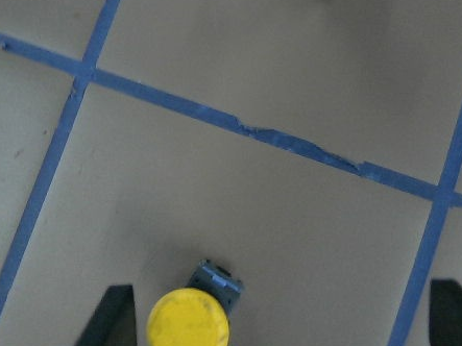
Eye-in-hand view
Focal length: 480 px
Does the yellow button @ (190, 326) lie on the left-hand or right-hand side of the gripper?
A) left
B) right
A)
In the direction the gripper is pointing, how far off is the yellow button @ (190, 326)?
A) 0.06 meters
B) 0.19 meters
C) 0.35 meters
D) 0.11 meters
A)
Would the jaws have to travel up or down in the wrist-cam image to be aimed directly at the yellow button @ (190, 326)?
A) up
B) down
B)
